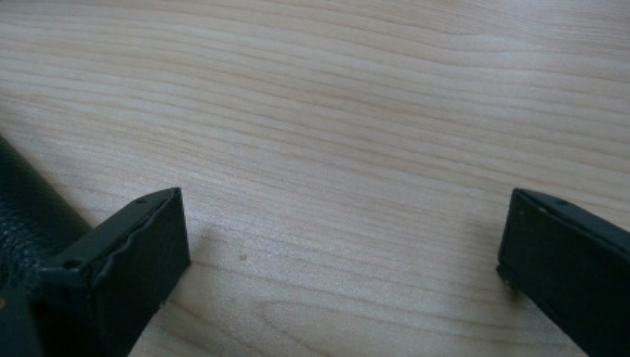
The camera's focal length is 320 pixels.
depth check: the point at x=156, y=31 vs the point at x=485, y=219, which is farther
The point at x=156, y=31
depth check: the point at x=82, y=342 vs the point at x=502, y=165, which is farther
The point at x=502, y=165
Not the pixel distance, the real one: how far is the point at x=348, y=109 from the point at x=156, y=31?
About 92 millimetres
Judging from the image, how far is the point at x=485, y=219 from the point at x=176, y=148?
About 104 millimetres
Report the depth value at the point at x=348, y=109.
About 119 millimetres
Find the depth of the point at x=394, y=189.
About 104 millimetres
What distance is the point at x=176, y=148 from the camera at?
About 112 millimetres
